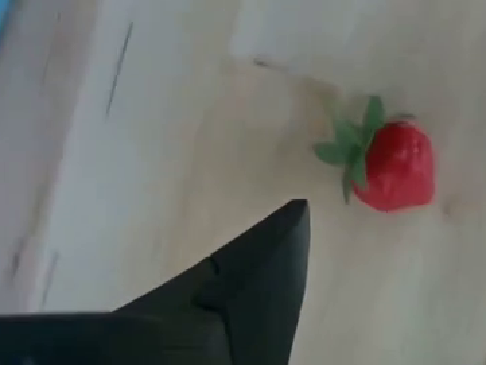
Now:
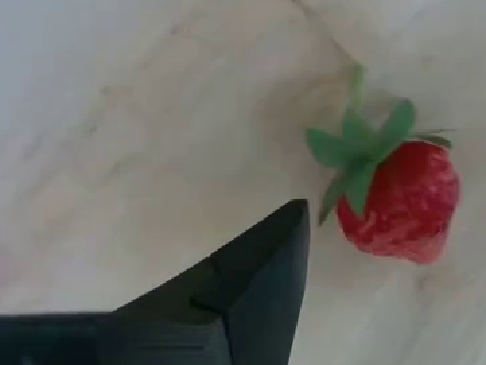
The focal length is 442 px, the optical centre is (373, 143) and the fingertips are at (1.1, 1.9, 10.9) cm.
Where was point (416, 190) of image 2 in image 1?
[402, 157]
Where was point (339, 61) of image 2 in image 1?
[312, 89]
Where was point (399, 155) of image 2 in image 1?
[379, 139]
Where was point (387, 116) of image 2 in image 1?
[363, 113]
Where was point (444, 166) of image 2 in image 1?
[415, 132]
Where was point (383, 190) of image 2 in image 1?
[377, 167]
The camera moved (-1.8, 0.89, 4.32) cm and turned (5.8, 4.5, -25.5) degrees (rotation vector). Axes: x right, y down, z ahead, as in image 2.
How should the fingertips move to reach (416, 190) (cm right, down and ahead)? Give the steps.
Same point in image 1: (402, 157)
Lens distortion: small
With the camera's turn undone = (402, 157) rotated by (-5.8, -4.5, 25.5) degrees = (350, 204)
Shift in x = 350 - 416 = -66 px
Pixels from centre = 350 - 373 = -23 px
Depth = (focal length × move right - pixels from centre × move ahead) / shift = (442 × (-1.8) - (-23) × 4.32) / (-66) = (-795.6 - (-99.36)) / (-66) = -696.24 / (-66) = 10.5 cm
Right of the camera = (x - centre x) × depth / focal length = (416 - 373) × 10.5 / 442 = 1.0 cm
Down from the camera = (y - centre y) × depth / focal length = (190 - 143) × 10.5 / 442 = 1.1 cm
Offset = (right, down, depth) - fingertips = (1.0, 1.1, 10.5) - (1.1, 1.9, 10.9) = (-0.1, -0.8, -0.4) cm
Between the fingers? yes
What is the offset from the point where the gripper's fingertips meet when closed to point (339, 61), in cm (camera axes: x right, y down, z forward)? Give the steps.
Same point in image 1: (312, 89)
Lens distortion: small
With the camera's turn undone = (312, 89) rotated by (-5.8, -4.5, 25.5) degrees = (298, 104)
Shift in y = 104 - 61 = 43 px
Pixels from centre = 104 - 143 = -39 px
Depth = (focal length × move down - pixels from centre × move ahead) / shift = (442 × 0.89 - (-39) × 4.32) / 43 = (393.38 - (-168.48)) / 43 = 561.86 / 43 = 13.1 cm
Right of the camera = (x - centre x) × depth / focal length = (339 - 373) × 13.1 / 442 = -1.0 cm
Down from the camera = (y - centre y) × depth / focal length = (61 - 143) × 13.1 / 442 = -2.4 cm
Offset = (right, down, depth) - fingertips = (-1.0, -2.4, 13.1) - (1.1, 1.9, 10.9) = (-2.1, -4.3, 2.2) cm
Between the fingers? no
